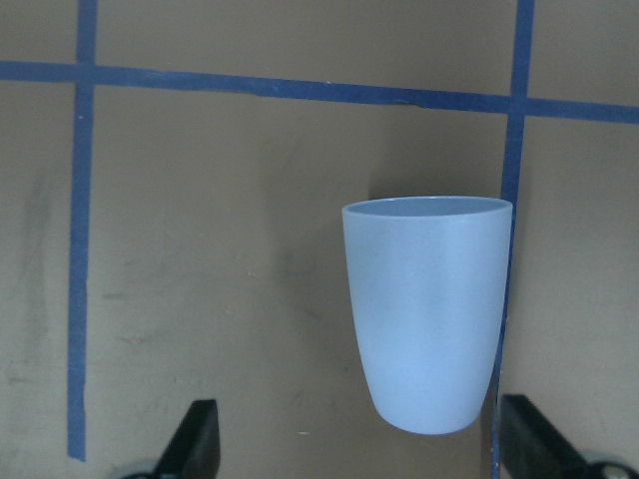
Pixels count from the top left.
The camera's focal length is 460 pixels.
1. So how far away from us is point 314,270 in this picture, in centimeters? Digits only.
26.3
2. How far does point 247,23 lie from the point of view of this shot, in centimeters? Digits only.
25.0
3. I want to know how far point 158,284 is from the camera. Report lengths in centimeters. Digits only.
25.8
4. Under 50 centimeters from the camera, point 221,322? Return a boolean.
true
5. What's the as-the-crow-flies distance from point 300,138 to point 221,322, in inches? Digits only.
4.4
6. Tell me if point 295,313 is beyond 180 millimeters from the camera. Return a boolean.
true
